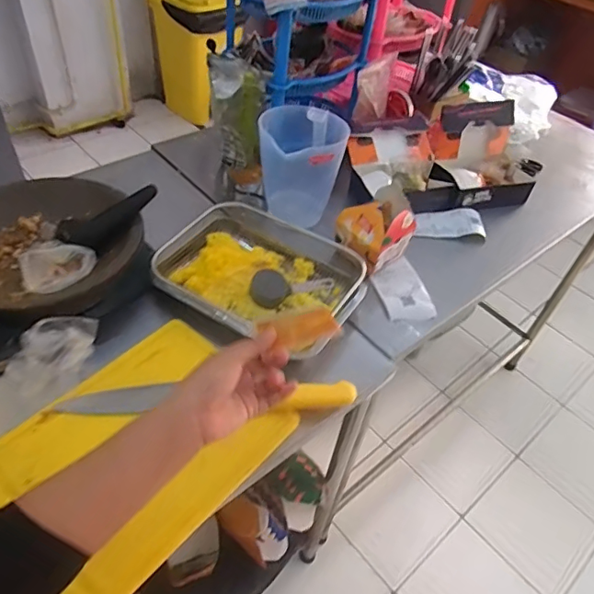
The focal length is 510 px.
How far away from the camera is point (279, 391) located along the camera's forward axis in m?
0.517

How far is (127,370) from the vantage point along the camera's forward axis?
0.703 meters

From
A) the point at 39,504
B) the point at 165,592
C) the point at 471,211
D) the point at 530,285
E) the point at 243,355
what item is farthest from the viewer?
the point at 530,285

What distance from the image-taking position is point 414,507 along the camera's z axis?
154.6 centimetres

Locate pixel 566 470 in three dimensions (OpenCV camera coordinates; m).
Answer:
(0.894, 0.574, 1.706)

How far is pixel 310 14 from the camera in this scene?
3.102 ft

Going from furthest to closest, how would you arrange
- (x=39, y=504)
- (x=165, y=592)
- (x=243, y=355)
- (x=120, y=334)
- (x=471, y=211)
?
(x=165, y=592)
(x=471, y=211)
(x=120, y=334)
(x=243, y=355)
(x=39, y=504)

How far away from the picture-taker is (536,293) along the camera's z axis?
167.3 cm

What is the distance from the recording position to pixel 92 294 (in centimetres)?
72.6

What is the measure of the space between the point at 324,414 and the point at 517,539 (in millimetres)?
1176

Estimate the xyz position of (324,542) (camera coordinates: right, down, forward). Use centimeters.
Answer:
(7.6, 68.7, 143.8)

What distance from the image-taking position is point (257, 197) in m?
1.015

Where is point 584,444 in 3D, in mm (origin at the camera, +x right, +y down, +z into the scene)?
(1000, 514, 1791)

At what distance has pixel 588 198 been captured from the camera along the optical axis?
1201mm

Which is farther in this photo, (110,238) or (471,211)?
(471,211)

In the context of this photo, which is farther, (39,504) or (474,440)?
(474,440)

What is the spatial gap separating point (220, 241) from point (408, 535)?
110.7 centimetres

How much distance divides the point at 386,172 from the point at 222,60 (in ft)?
1.257

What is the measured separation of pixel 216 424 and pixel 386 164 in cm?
74.8

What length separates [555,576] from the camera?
1.441m

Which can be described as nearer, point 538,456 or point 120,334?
point 120,334

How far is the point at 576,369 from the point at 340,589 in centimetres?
127.1

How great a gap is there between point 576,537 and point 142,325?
4.768 ft
